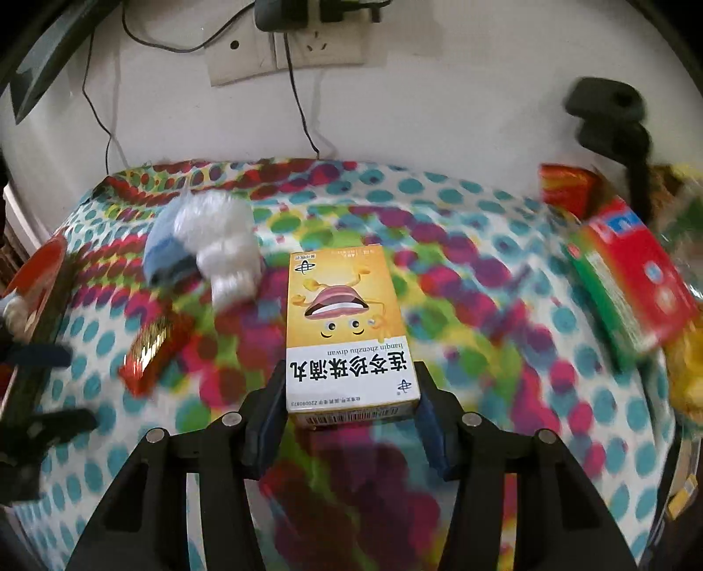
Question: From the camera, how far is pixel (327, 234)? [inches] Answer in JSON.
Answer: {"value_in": 7.8}

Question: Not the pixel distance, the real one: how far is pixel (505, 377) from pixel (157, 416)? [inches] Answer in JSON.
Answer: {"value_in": 7.3}

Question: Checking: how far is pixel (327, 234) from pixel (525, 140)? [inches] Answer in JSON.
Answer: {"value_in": 8.6}

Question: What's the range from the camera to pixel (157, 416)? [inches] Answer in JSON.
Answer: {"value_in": 4.6}

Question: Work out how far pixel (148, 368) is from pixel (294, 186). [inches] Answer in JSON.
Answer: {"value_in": 8.2}

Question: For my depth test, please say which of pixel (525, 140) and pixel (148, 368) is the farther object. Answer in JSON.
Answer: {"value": "pixel (525, 140)"}

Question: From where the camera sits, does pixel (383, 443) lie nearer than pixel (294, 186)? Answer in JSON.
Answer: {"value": true}

